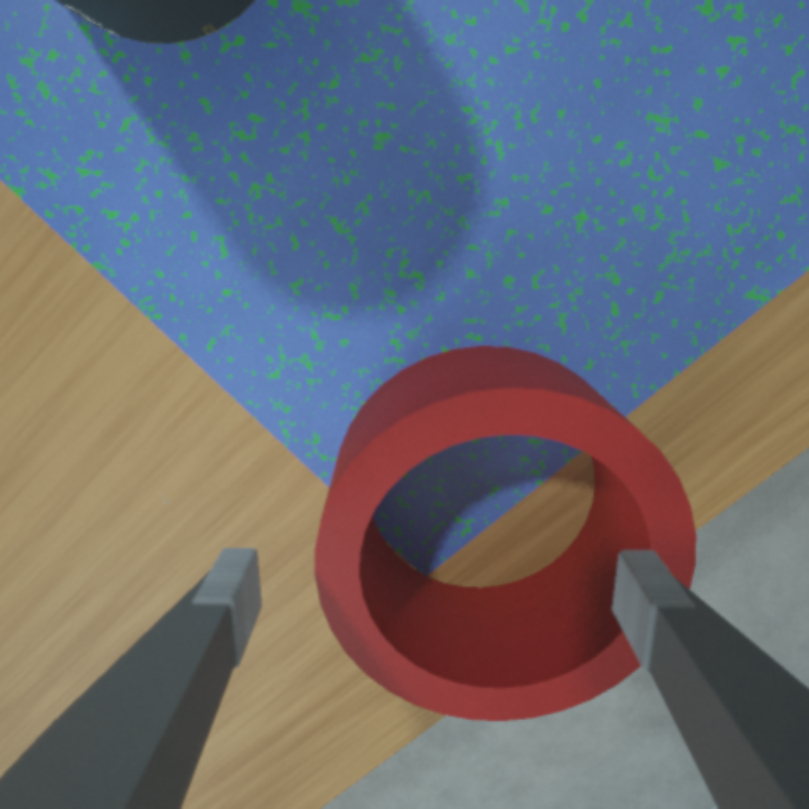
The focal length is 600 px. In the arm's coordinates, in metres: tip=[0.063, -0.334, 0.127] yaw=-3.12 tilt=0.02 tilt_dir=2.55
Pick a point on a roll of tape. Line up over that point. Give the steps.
Roll of tape: at (521, 622)
Going straight down, the gripper lands at: (425, 465)
Gap right in the image ~ 0.031 m
Gap up in the image ~ -0.045 m
Image right, in the arm's axes = (cos(yaw), sin(yaw)) = (cos(-3.12), sin(-3.12)) = (-1.000, -0.022)
Image up, in the arm's axes = (-sin(yaw), cos(yaw)) = (0.022, -1.000)
Move = gap right * image right + gap up * image up = 0.031 * (-1.000, -0.022) + (-0.045) * (0.022, -1.000) = (-0.032, 0.044) m
Goal = tip + move = (0.063, -0.334) + (-0.032, 0.044) = (0.031, -0.290) m
Length of the move = sqrt((-0.032)**2 + 0.044**2) = 0.054 m
Lined up before the move (within 0.02 m)? 0.054 >= 0.02, so no
